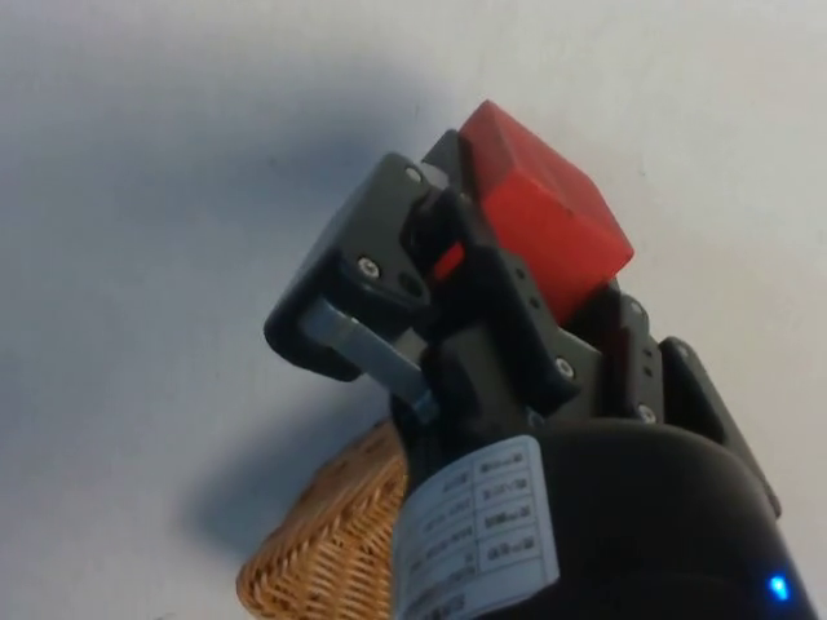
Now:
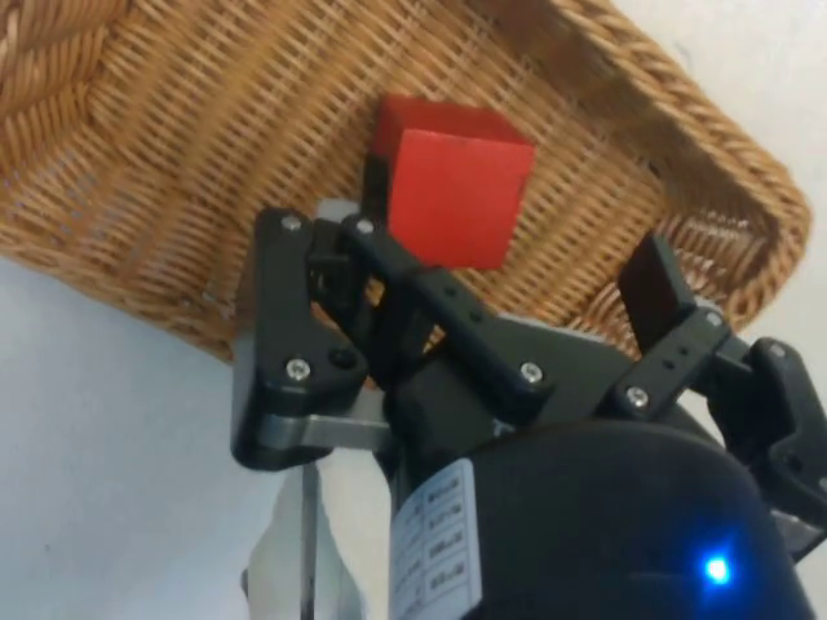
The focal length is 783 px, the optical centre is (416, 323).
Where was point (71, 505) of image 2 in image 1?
out of view
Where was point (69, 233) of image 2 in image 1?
[301, 602]
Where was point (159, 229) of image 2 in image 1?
[346, 581]
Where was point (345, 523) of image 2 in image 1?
out of view
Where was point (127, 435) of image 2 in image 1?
out of view
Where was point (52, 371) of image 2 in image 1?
out of view
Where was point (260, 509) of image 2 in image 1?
out of view
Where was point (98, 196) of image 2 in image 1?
[315, 564]
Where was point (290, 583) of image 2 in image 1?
out of view
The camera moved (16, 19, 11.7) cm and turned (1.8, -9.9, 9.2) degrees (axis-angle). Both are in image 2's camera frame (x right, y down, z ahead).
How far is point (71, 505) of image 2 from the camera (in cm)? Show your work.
In image 1: out of view, so can't triangulate
Depth ≈ 41.2 cm
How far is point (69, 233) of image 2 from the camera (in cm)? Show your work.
In image 1: (301, 602)
Lens distortion: small
Corrected for the turn = (301, 602) rotated by (-1.8, 9.9, -9.2) degrees = (484, 632)
Disparity in x = 484 − 69 = 415 px
Pixels from centre = 484 − 416 = 68 px
Depth = (focal length × move right − pixels from centre × move ahead) / disparity = (783 × 16 − 68 × 11.7) / 415 = (12528 − 795.6) / 415 = 11732.4 / 415 = 28.3 cm
